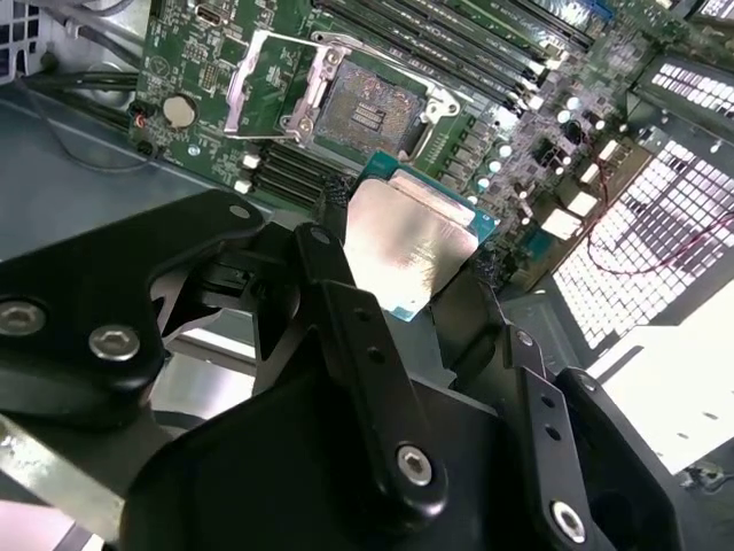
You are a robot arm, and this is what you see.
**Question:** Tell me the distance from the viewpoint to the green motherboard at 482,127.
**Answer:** 29.5 centimetres

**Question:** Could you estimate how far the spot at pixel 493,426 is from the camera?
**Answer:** 8.6 centimetres

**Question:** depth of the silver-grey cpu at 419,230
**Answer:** 14.2 centimetres

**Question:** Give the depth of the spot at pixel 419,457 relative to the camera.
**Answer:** 6.4 centimetres

